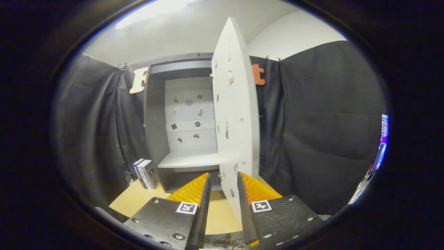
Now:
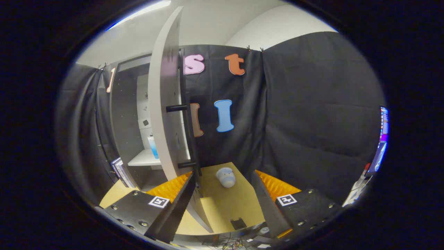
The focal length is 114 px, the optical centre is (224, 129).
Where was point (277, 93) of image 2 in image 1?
[294, 103]
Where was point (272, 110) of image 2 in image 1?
[289, 119]
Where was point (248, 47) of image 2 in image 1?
[267, 57]
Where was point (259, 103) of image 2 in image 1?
[277, 111]
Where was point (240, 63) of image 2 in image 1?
[260, 73]
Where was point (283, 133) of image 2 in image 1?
[299, 139]
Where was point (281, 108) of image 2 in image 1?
[298, 117]
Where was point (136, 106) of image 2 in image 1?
[164, 110]
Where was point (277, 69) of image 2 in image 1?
[294, 80]
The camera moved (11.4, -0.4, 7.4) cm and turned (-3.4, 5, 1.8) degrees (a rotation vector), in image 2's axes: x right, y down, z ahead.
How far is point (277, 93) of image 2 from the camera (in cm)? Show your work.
Same point in image 1: (294, 103)
Lens distortion: too large to triangulate
Depth by eye ~ 89.8 cm
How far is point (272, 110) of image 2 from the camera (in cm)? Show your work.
Same point in image 1: (289, 119)
Lens distortion: too large to triangulate
Depth by eye ~ 99.1 cm
